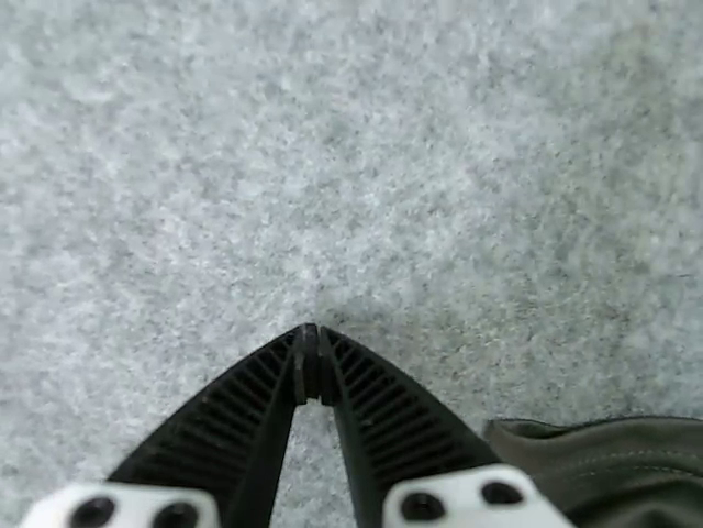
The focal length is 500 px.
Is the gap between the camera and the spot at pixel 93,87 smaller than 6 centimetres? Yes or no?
No.
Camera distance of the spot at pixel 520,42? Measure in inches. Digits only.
4.5
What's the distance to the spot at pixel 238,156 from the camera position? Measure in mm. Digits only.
118
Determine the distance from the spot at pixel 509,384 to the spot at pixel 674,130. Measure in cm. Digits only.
7.5
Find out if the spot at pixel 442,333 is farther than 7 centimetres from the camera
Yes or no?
Yes.
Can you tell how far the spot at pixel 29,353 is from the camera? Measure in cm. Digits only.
13.1
